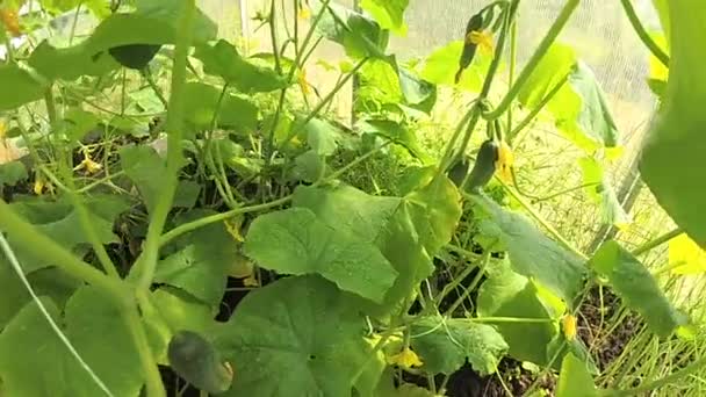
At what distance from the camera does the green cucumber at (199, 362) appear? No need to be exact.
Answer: Its depth is about 6 ft.
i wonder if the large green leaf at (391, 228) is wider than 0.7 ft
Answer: no
